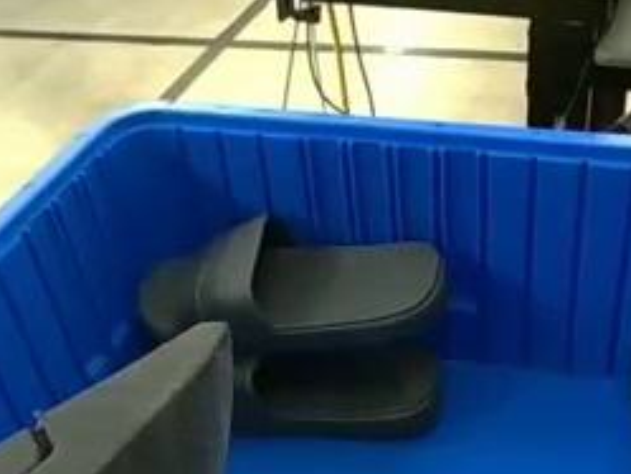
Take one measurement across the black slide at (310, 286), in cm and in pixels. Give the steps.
Real size ~ 21.7 cm
Opposite edges: (143, 286), (444, 286)
Size in pixels = 444 - 143 = 301 px
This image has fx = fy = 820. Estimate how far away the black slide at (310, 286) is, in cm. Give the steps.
Depth = focal length * real size / size in pixels = 820 * 21.7 / 301 = 59.1 cm
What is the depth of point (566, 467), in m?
0.544
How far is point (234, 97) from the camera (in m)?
2.781
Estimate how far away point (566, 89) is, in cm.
98.0
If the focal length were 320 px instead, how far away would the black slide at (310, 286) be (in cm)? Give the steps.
Depth = focal length * real size / size in pixels = 320 * 21.7 / 301 = 23.1 cm
